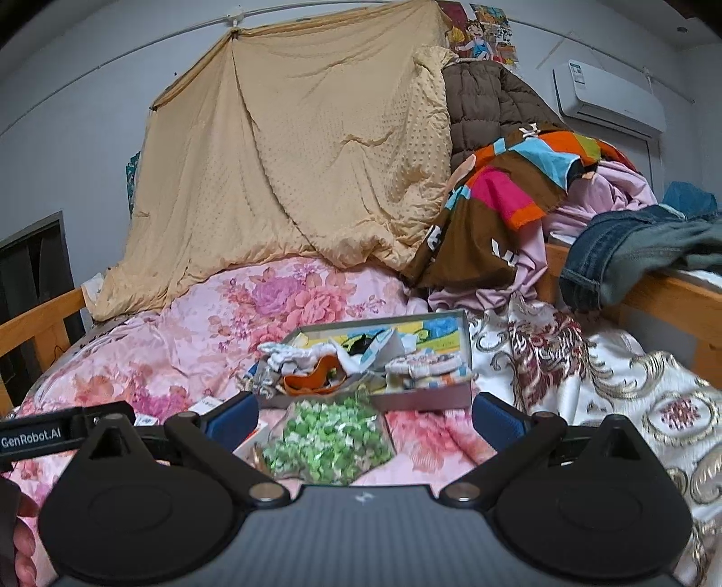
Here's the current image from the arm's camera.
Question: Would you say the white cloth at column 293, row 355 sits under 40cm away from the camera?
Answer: no

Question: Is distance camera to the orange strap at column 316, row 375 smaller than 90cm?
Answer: yes

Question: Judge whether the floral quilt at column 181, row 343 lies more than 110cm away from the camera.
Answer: no

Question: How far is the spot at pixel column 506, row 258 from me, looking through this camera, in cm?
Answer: 58cm

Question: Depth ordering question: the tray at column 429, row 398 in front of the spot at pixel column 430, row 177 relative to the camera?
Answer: yes

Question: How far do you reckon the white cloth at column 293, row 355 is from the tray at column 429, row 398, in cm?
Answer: 20cm

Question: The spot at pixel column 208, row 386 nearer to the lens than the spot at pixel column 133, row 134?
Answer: yes

